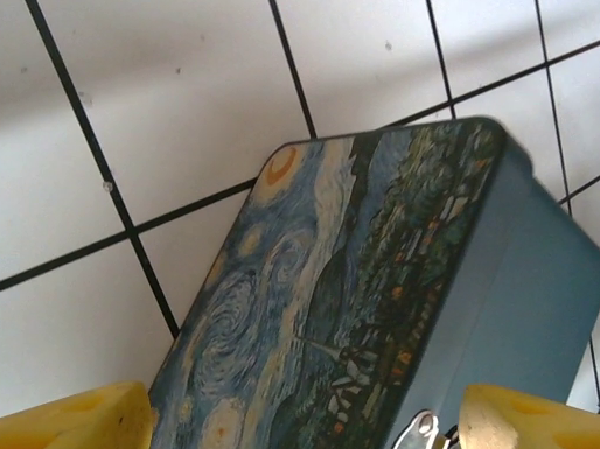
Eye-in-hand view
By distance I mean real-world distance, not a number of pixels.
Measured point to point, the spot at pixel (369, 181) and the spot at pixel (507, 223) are 4.7cm apart.
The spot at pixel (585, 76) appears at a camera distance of 34.8cm.
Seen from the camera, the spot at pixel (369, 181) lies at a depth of 15.1cm.
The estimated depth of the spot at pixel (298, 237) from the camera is 16.7cm.
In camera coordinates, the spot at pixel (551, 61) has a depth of 32.7cm.
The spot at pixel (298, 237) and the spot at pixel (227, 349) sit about 4.8cm from each other.
